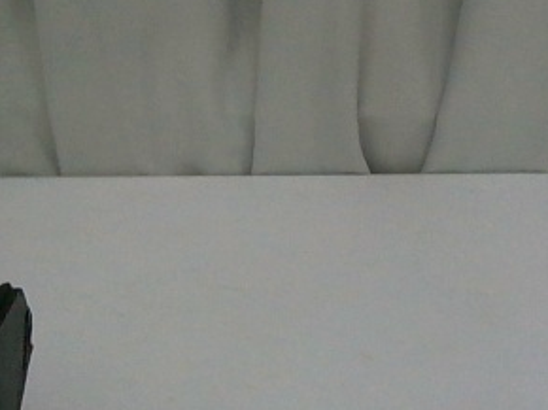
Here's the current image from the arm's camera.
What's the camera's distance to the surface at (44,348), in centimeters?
It's about 43.6 centimeters away.

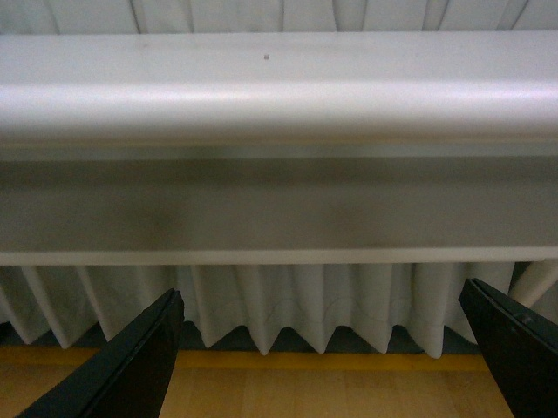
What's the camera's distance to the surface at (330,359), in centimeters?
It's about 79.9 centimeters away.

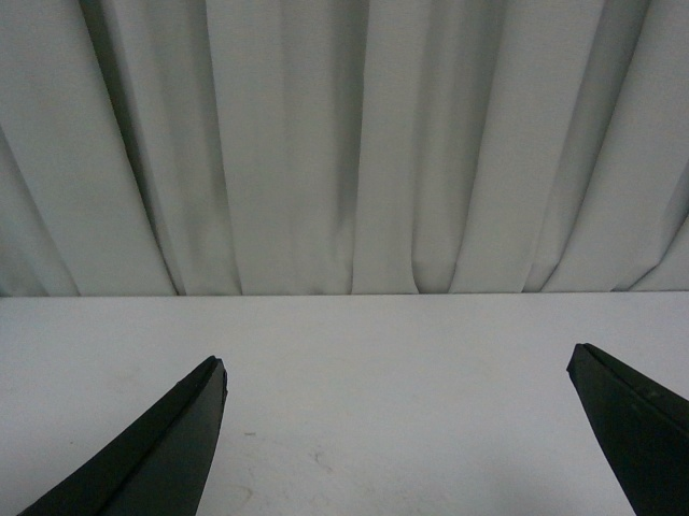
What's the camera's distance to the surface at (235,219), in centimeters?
It's about 48.8 centimeters away.

